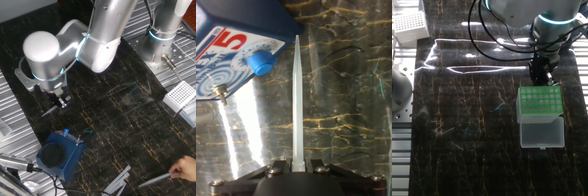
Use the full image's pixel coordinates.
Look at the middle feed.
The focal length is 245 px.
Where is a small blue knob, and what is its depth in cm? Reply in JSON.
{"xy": [260, 62], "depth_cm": 22.7}
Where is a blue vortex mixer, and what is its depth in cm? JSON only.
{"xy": [197, 49], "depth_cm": 18.3}
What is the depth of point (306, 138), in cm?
34.8
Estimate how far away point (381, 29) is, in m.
0.269
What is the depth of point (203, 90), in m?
0.247
